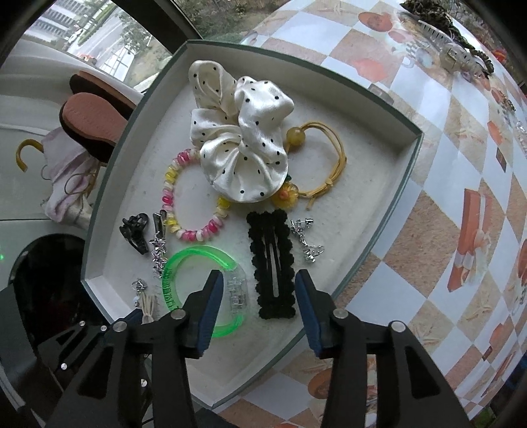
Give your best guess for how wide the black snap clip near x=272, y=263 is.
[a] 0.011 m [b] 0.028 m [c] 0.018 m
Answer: b
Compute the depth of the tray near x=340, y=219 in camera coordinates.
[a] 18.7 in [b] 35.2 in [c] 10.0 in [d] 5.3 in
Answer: d
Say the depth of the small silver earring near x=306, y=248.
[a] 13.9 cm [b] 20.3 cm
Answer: a
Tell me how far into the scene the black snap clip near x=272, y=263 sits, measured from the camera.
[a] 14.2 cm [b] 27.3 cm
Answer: a
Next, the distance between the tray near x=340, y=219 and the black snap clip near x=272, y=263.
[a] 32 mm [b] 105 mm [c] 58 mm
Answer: c
